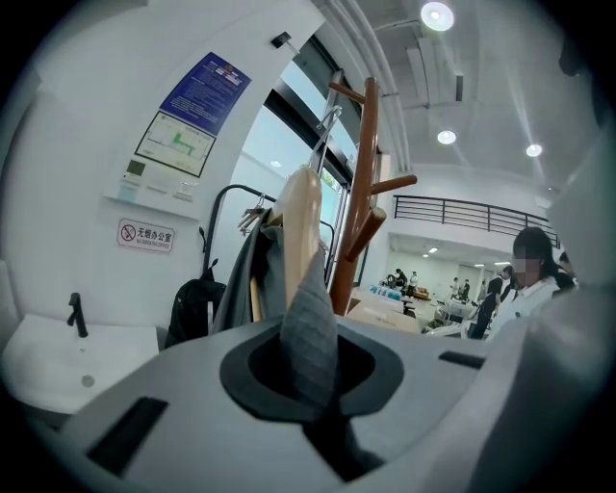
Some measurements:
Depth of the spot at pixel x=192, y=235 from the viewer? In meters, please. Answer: 0.553
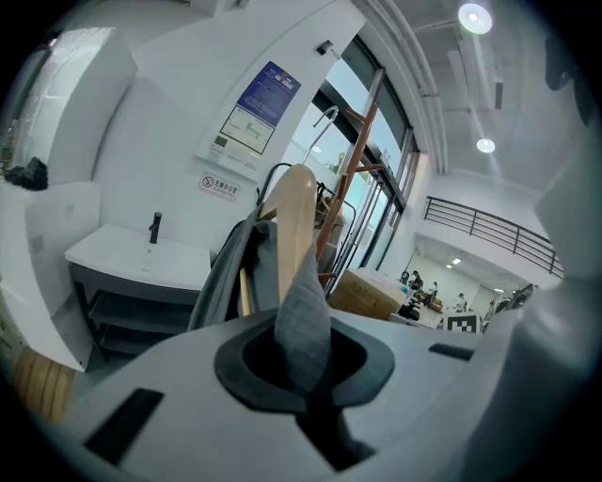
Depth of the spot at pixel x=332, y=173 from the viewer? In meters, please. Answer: 1.661
